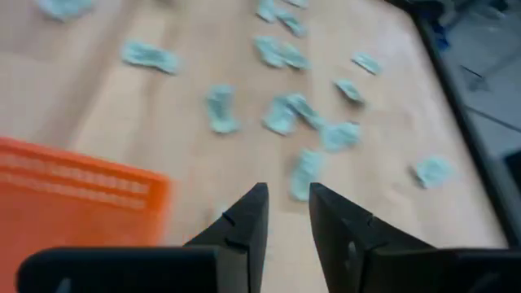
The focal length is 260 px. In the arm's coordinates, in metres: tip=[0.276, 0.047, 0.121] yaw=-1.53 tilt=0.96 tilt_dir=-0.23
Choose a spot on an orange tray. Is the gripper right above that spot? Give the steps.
Orange tray: at (80, 200)
Spot straight below the gripper: (217, 250)
Offset right in the image ≈ -0.106 m
Offset up in the image ≈ 0.025 m
Image right, in the arm's axes = (cos(yaw), sin(yaw)) = (cos(-1.53), sin(-1.53)) = (0.041, -0.999)
Image up, in the arm's axes = (-sin(yaw), cos(yaw)) = (0.999, 0.041)
Move = offset right * image right + offset up * image up = -0.106 * (0.041, -0.999) + 0.025 * (0.999, 0.041) = (0.021, 0.107) m
Goal = tip + move = (0.276, 0.047) + (0.021, 0.107) = (0.297, 0.154) m
Length of the move = sqrt(0.021^2 + 0.107^2) = 0.109 m
Lined up (within 0.02 m)? 0.109 >= 0.02, so no
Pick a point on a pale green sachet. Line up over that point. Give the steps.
Pale green sachet: at (142, 54)
Spot straight below the gripper: (217, 250)
Offset right in the image ≈ -0.099 m
Offset up in the image ≈ 0.187 m
Image right, in the arm's axes = (cos(yaw), sin(yaw)) = (cos(-1.53), sin(-1.53)) = (0.041, -0.999)
Image up, in the arm's axes = (-sin(yaw), cos(yaw)) = (0.999, 0.041)
Move = offset right * image right + offset up * image up = -0.099 * (0.041, -0.999) + 0.187 * (0.999, 0.041) = (0.183, 0.107) m
Goal = tip + move = (0.276, 0.047) + (0.183, 0.107) = (0.459, 0.154) m
Length of the move = sqrt(0.183^2 + 0.107^2) = 0.212 m
Lined up to begin with (within 0.02 m)? 0.212 >= 0.02, so no
